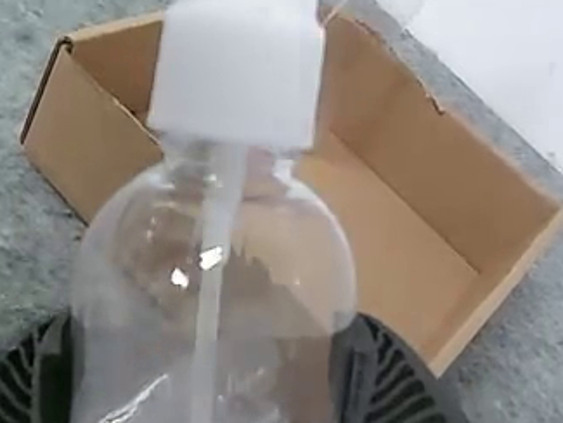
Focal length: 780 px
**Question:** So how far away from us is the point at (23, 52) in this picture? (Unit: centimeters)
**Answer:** 31.2 cm.

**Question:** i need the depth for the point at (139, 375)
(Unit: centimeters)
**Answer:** 12.1 cm.

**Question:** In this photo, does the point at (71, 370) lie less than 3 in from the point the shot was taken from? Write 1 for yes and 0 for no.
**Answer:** 0

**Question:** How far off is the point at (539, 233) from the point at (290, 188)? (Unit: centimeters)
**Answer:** 21.9 cm.

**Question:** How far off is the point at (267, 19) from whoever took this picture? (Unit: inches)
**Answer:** 4.4 in.

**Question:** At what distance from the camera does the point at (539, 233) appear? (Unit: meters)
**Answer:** 0.318 m.

